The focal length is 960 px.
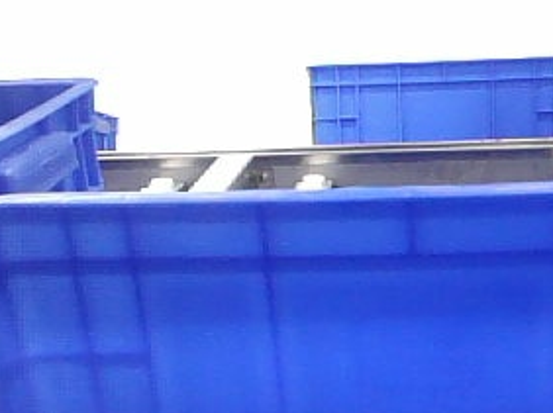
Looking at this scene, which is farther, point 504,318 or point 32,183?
point 32,183

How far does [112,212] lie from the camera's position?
1.532 feet

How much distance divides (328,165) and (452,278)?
0.695 metres

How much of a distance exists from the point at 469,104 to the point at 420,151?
1.258ft

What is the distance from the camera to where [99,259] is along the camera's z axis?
475 mm

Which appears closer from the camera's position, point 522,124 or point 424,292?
point 424,292

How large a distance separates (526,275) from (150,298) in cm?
18.1

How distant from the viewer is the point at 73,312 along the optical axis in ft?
1.594

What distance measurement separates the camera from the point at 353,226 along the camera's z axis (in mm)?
446

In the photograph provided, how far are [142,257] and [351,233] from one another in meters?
0.102

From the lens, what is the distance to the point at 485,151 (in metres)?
1.107

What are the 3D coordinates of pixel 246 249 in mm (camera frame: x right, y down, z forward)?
(-14, 20, 459)

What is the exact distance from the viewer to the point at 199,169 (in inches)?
45.53

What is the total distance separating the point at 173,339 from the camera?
0.481 m

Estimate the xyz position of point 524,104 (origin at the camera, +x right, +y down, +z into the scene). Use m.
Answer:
(0.377, -0.157, 1.455)

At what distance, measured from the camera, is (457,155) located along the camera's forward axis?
43.82 inches

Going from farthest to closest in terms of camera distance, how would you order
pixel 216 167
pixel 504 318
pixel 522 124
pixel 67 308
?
pixel 522 124 > pixel 216 167 > pixel 67 308 > pixel 504 318

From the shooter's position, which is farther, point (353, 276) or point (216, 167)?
point (216, 167)

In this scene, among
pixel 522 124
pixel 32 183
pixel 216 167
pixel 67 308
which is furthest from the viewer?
pixel 522 124

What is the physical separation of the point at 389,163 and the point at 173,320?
0.683 metres

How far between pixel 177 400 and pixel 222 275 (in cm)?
7.4

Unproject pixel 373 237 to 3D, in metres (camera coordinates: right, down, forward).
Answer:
(0.045, 0.014, 0.446)

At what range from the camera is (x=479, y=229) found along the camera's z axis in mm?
437
